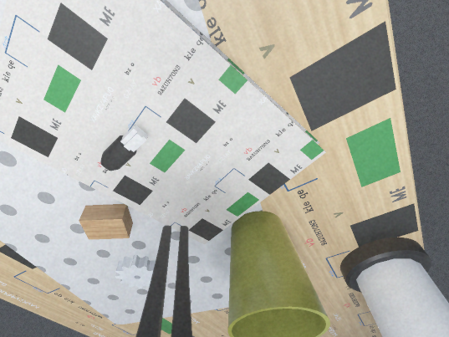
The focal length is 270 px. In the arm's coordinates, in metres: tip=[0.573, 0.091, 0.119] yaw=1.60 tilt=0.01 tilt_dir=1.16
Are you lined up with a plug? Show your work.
Plug: at (123, 149)
Spot straight below the gripper: (183, 146)
Error right in the image: about -0.041 m
Error up in the image: about 0.005 m
Image right, in the arm's axes = (cos(yaw), sin(yaw)) = (cos(1.60), sin(1.60)) = (-0.029, 1.000)
Image up, in the arm's axes = (-sin(yaw), cos(yaw)) = (-1.000, -0.029)
Move = error right * image right + error up * image up = -0.041 * (-0.029, 1.000) + 0.005 * (-1.000, -0.029) = (-0.004, -0.041) m
New position = tip + move = (0.573, 0.091) + (-0.004, -0.041) = (0.569, 0.050) m
Length of the move = sqrt((-0.004)^2 + (-0.041)^2) = 0.041 m
Lined up (within 0.02 m)? 0.041 >= 0.02, so no
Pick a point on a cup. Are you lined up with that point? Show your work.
Cup: at (270, 286)
Spot straight below the gripper: (183, 146)
Error right in the image: about 0.067 m
Error up in the image: about -0.074 m
Image right, in the arm's axes = (cos(yaw), sin(yaw)) = (cos(1.60), sin(1.60)) = (-0.029, 1.000)
Image up, in the arm's axes = (-sin(yaw), cos(yaw)) = (-1.000, -0.029)
Move = error right * image right + error up * image up = 0.067 * (-0.029, 1.000) + (-0.074) * (-1.000, -0.029) = (0.072, 0.069) m
New position = tip + move = (0.573, 0.091) + (0.072, 0.069) = (0.645, 0.160) m
Length of the move = sqrt(0.072^2 + 0.069^2) = 0.100 m
Lined up (within 0.02 m)? 0.100 >= 0.02, so no
